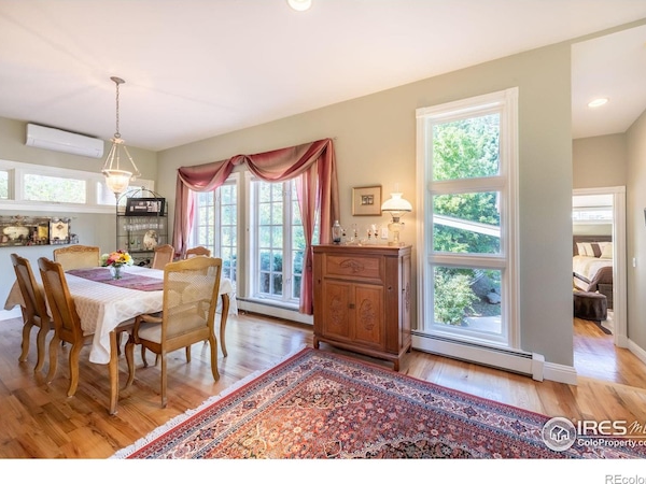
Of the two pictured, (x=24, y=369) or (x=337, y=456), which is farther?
(x=24, y=369)

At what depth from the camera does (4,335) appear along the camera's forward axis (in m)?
3.33

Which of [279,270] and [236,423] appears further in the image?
[279,270]

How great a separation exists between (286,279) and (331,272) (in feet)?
4.25

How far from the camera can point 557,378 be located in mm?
2209

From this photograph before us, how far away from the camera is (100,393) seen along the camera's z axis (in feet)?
7.03

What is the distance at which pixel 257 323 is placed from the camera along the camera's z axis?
3.73 meters

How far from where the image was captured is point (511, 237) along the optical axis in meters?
2.39

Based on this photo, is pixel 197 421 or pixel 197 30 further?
pixel 197 30

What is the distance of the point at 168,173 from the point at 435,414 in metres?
5.54

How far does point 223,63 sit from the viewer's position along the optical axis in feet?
8.44

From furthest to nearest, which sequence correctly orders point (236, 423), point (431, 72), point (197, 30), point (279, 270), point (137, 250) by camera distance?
point (137, 250)
point (279, 270)
point (431, 72)
point (197, 30)
point (236, 423)

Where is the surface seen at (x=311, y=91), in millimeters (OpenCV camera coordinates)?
(-121, -1669, 3076)

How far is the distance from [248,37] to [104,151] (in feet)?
13.2

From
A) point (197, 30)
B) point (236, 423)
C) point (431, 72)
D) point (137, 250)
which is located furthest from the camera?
point (137, 250)

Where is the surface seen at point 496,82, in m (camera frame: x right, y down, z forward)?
(1.56, -1.43, 2.43)

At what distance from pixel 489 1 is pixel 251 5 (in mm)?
1589

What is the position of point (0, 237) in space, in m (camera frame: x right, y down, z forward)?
(-4.34, -0.07, 3.83)

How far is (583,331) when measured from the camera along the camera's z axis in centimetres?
391

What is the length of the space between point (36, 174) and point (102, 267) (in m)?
2.13

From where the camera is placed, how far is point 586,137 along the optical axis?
3.69 meters

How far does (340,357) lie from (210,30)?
2.96 meters

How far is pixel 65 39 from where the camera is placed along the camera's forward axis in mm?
2248
